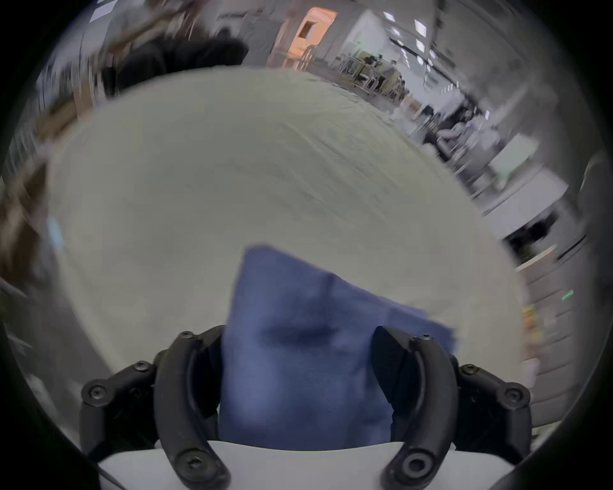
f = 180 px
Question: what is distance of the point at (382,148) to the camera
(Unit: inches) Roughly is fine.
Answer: ~18 in

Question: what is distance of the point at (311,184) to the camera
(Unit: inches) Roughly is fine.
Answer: ~11 in

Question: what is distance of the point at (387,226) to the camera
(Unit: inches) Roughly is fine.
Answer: ~11 in

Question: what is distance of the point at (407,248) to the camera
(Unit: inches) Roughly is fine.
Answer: ~11 in

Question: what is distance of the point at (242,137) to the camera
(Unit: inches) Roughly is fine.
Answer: ~10 in

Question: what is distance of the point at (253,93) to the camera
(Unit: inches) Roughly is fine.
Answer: ~14 in

